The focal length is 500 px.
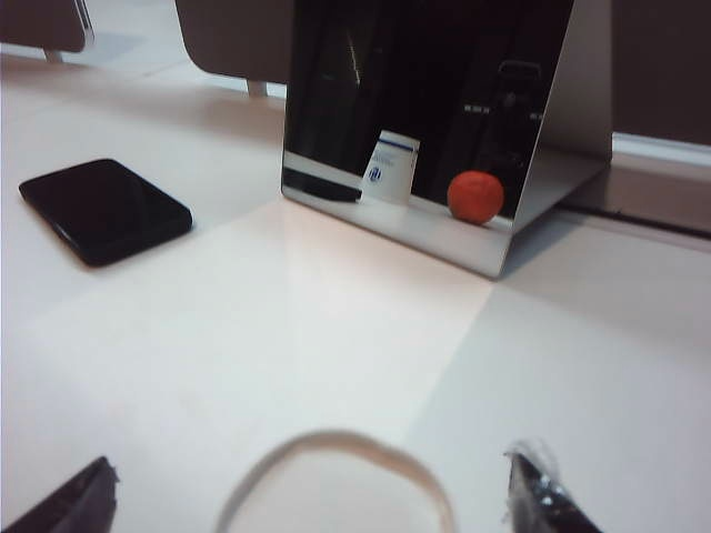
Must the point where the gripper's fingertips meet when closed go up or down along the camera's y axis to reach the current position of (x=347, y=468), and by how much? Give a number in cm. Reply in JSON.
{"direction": "down", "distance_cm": 4.9}

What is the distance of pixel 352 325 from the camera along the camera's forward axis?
287mm

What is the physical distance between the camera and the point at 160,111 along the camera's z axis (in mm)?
595

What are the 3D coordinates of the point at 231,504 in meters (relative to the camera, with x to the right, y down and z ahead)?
(-0.052, 0.096, 0.202)

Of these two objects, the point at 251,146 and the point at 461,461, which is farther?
the point at 251,146

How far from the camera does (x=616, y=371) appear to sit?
0.838 feet

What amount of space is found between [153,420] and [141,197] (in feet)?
0.712

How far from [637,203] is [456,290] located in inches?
7.43

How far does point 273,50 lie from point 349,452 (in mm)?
500

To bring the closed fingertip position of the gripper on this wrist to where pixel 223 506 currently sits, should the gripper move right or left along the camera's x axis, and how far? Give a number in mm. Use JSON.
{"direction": "left", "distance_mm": 46}

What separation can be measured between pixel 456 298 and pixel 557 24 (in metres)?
0.158

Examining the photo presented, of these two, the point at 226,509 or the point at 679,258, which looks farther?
the point at 679,258

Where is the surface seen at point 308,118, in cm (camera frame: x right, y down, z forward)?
(-4.1, -11.1, 38.2)

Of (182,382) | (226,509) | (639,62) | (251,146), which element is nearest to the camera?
(226,509)

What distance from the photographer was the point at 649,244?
34.8cm

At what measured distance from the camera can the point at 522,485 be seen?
0.091 meters

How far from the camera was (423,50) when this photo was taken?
0.313 meters

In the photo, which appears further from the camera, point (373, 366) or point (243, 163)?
point (243, 163)

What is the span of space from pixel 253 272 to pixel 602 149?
1.040 feet

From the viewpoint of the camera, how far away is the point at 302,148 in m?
0.392

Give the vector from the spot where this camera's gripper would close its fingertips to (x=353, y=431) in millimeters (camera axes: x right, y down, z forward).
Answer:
(5, 38, 133)

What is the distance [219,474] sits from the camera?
21.3 centimetres

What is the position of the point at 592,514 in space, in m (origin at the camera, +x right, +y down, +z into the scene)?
(0.089, 0.097, 0.197)

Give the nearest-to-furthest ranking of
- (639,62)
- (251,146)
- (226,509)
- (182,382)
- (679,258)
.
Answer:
(226,509) < (182,382) < (679,258) < (639,62) < (251,146)

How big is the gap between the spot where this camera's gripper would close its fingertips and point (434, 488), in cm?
12.9

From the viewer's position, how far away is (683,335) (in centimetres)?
27.6

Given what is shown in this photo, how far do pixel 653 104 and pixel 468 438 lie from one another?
1.203 feet
